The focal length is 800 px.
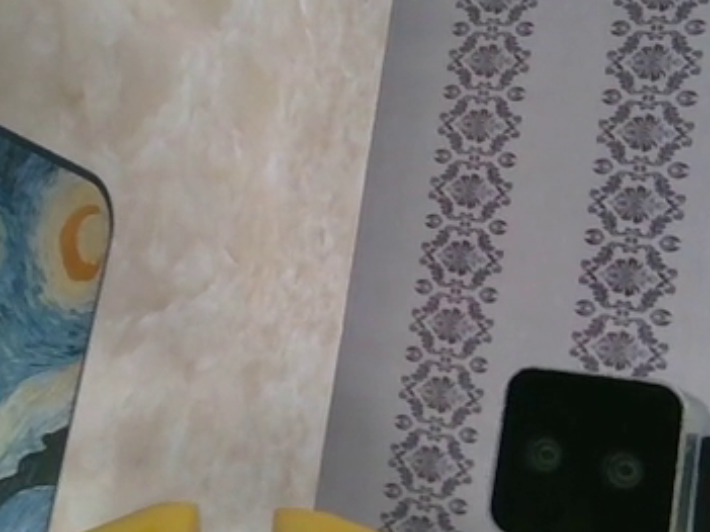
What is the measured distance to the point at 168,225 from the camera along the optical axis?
374 mm

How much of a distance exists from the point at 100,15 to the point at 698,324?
529mm

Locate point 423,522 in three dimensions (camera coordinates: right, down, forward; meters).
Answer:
(0.056, 0.217, 0.693)

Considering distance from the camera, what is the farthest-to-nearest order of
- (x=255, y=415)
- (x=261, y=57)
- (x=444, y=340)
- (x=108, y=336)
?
1. (x=444, y=340)
2. (x=255, y=415)
3. (x=261, y=57)
4. (x=108, y=336)

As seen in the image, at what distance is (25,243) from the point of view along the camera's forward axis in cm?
17.2

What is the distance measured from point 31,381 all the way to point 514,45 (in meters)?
0.630

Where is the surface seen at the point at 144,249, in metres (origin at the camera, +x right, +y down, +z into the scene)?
(-0.097, -0.007, 0.356)

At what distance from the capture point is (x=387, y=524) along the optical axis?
701 millimetres

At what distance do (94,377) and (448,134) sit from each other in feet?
1.570

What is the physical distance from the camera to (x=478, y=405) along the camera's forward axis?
2.285 ft

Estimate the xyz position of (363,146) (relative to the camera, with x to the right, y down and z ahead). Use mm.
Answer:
(5, -96, 650)

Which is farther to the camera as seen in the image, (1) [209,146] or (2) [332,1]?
(2) [332,1]

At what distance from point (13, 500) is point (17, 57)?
6.23 inches

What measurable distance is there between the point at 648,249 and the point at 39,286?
0.584m

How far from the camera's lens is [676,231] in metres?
0.673

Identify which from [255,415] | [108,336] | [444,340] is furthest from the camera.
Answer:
[444,340]

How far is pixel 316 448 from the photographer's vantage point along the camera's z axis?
62.4 cm

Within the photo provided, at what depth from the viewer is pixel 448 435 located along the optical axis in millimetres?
698

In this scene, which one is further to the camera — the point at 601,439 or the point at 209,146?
the point at 209,146

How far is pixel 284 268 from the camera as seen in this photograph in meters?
0.521

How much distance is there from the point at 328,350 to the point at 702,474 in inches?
17.54

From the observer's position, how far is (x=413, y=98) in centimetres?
74.7

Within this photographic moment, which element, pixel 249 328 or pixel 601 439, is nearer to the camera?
pixel 601 439
